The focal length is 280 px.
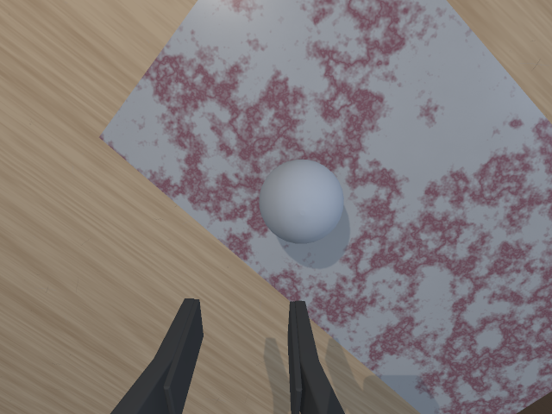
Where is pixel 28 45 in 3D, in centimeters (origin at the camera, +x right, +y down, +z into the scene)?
(-15.6, -10.2, 17.7)

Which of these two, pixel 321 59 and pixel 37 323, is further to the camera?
pixel 37 323

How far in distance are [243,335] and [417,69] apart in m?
0.221

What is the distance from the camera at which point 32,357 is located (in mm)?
238

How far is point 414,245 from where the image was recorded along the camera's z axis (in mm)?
197

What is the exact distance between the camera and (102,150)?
0.628 ft

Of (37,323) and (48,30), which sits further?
(37,323)

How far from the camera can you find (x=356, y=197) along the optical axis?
19.0 centimetres

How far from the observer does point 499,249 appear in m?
0.195

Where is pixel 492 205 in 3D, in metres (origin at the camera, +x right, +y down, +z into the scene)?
(0.144, -0.001, 0.187)

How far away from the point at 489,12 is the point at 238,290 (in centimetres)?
23.6

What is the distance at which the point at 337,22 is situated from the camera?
165 millimetres

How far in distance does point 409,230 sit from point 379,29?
128 mm

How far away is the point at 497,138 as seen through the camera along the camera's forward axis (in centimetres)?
17.7

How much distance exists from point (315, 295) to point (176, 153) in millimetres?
142

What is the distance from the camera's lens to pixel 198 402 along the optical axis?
24.1 centimetres

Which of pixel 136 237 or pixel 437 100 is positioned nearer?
pixel 437 100

